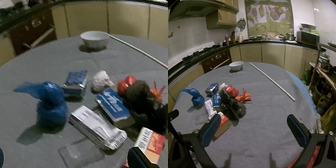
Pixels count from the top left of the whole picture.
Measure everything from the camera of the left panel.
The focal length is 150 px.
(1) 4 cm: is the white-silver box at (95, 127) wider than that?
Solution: yes
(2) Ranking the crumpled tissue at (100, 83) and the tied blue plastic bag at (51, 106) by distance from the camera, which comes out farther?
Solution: the crumpled tissue
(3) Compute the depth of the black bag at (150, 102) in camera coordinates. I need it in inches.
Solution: 9.7 in
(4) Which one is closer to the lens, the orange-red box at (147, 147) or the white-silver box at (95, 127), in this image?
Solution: the orange-red box
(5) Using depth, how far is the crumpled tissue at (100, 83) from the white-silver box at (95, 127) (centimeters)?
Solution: 12.8 cm
